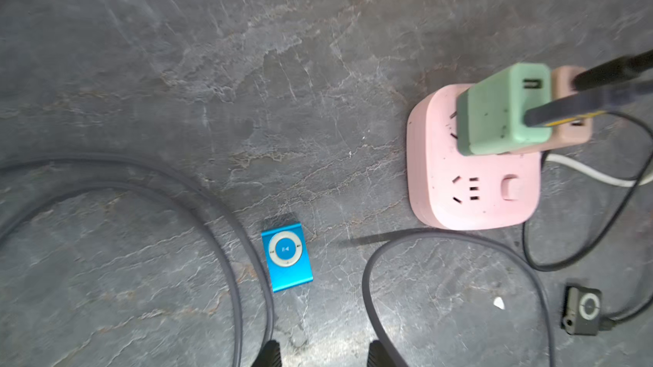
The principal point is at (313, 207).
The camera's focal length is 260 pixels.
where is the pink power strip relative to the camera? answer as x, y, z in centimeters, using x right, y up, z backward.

(10.4, 1.0, -18.3)

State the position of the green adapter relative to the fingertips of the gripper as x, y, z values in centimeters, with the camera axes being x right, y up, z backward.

(9.9, 10.6, -5.4)

